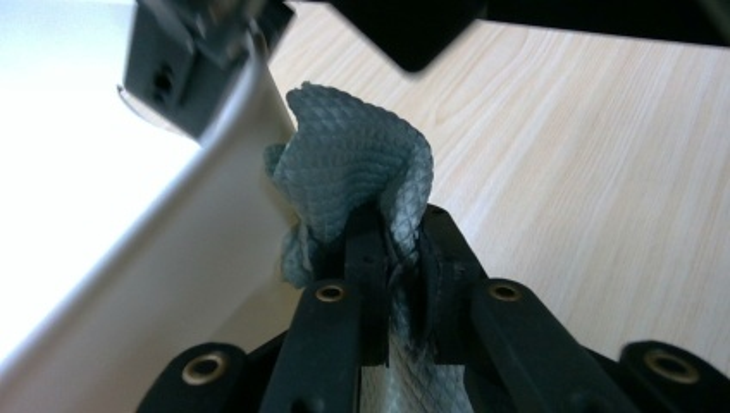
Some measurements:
Q1. does point (x=310, y=236) sit closer to the lens than point (x=594, y=69) does
Options: Yes | No
A1. Yes

Q2. What is the true 3D distance from the grey diamond-textured cloth at (x=362, y=162) to point (x=722, y=224)?
Options: 10 centimetres | 68 centimetres | 36 centimetres | 19 centimetres
A2. 19 centimetres

Q3. does the grey diamond-textured cloth at (x=362, y=162) exceed 20 centimetres in distance from the camera
Options: Yes | No
A3. No

Q4. Give me the direct distance from point (x=310, y=236) to point (x=594, y=69).
Options: 42 centimetres | 26 centimetres
A4. 26 centimetres

Q5. i need the depth for point (x=400, y=105)
Options: 17 centimetres | 28 centimetres
A5. 28 centimetres

